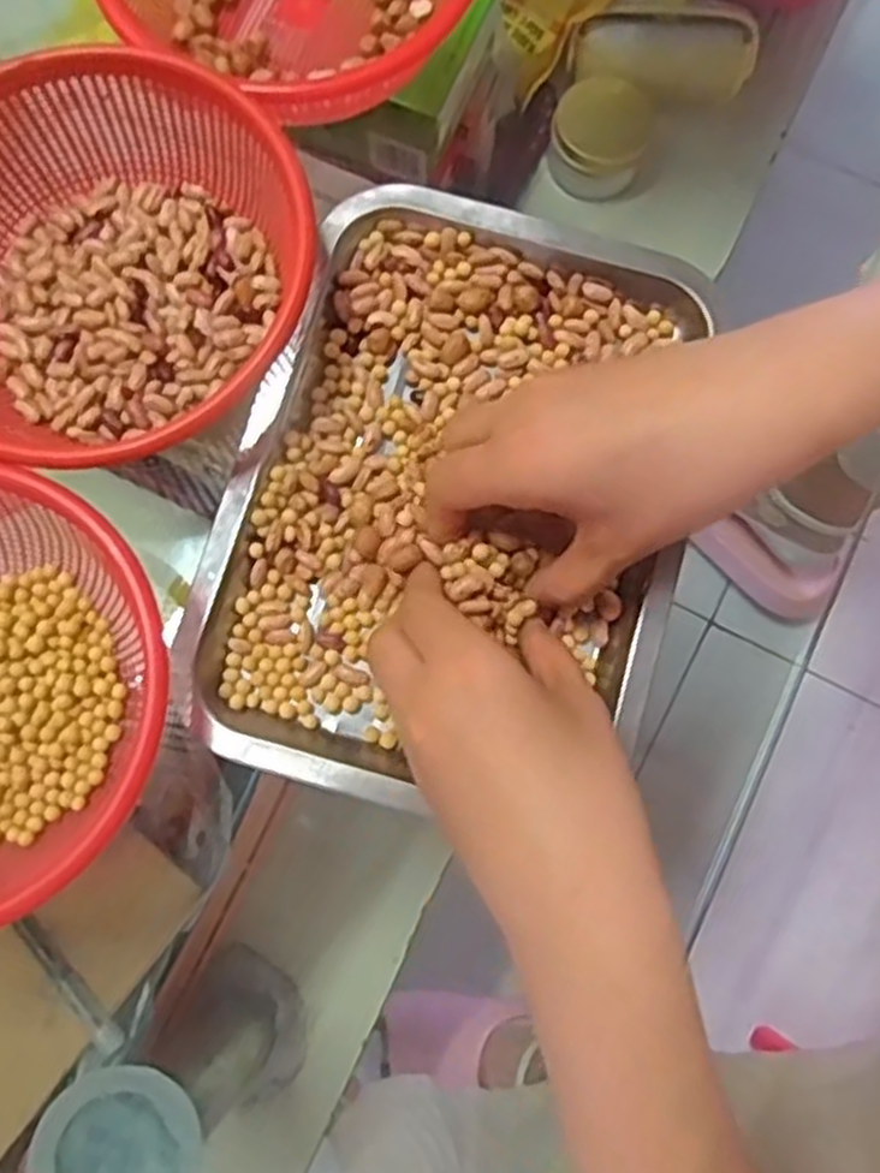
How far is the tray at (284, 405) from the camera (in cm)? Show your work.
Edges: (537, 218), (374, 804)
Physical span: about 25.0 cm
Apparent span = sqrt((537 - 374)^2 + (804 - 218)^2) = 608 px
Focal length: about 910 px
Distance = focal length * physical span / apparent span = 910 * 25.0 / 608 = 37.4 cm
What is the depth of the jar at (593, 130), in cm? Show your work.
Edges: (600, 76), (600, 200)
Physical span: about 8.7 cm
Apparent span = 200 - 76 = 124 px
Distance = focal length * physical span / apparent span = 910 * 8.7 / 124 = 63.8 cm
